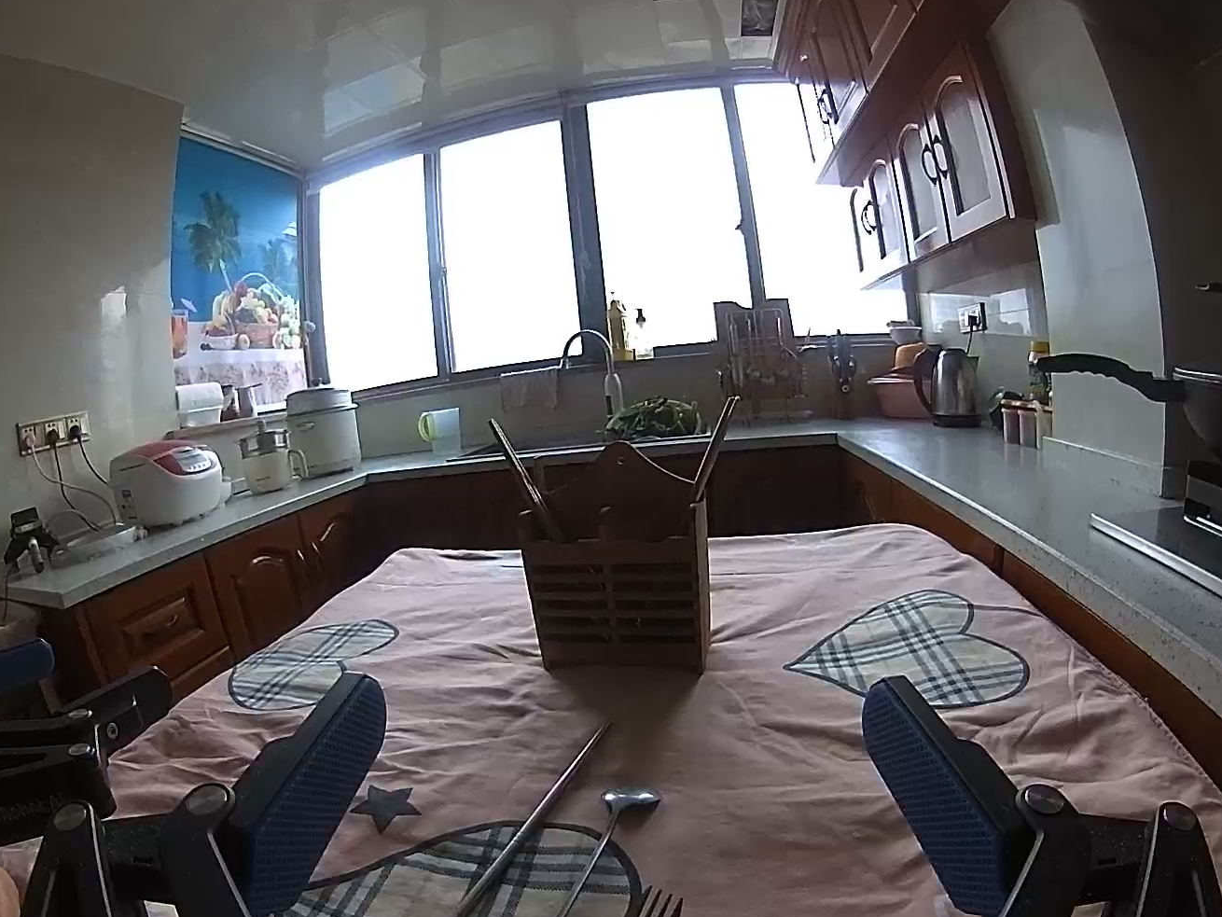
Prompt: How far into the scene is the wooden slatted utensil holder at (616, 596), counting from the camera, in centimeters? No need to be exact.
Response: Around 46 cm

Prompt: Of the spoon at (642, 798) and the kettle at (952, 368), which lies nearer to the camera?
Response: The spoon

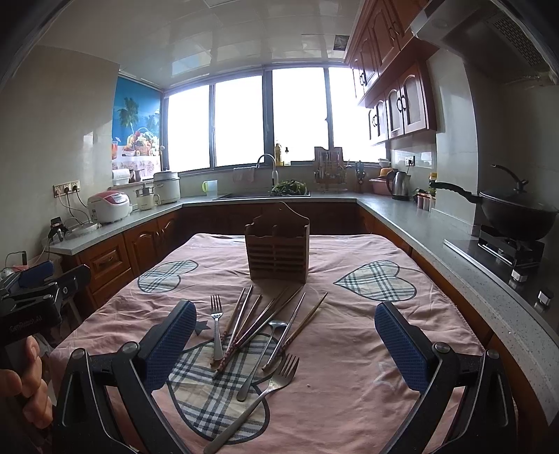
Prompt: How far into the scene is the spoon at (276, 323), counting from the camera, in centimeters? No need to be exact.
Response: Around 36 cm

